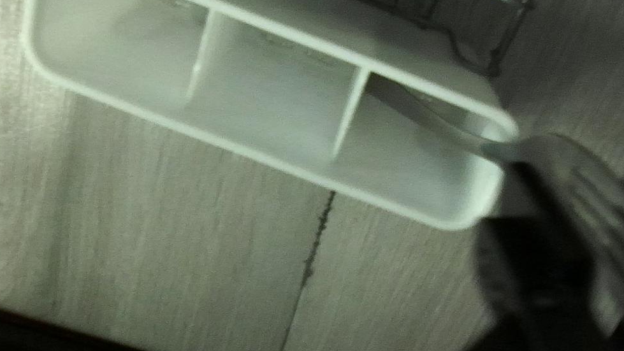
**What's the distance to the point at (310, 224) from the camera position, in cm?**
35.2 cm

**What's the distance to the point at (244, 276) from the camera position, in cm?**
37.2 cm

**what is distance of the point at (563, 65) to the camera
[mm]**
300 mm

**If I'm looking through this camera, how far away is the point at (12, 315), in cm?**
40.7 cm

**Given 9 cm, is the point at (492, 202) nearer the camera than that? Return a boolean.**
false

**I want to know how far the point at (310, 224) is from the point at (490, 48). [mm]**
123 mm

